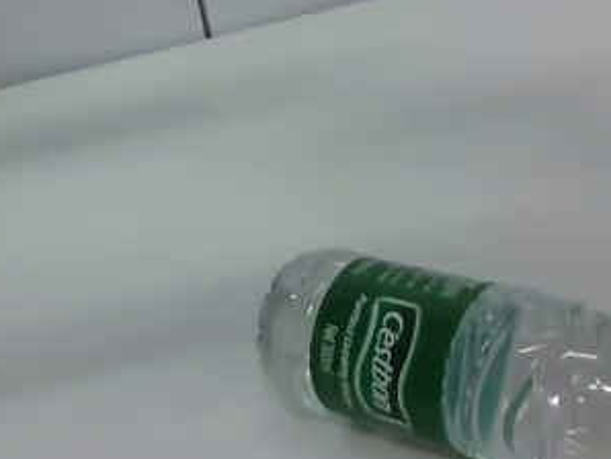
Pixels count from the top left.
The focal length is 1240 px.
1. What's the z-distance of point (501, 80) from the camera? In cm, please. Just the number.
73.1
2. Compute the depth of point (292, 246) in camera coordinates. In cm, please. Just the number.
60.0
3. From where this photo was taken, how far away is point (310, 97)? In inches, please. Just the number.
29.9
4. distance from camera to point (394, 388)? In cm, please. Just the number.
41.6
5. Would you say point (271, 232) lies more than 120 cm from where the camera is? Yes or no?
no
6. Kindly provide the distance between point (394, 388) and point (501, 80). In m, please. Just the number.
0.355
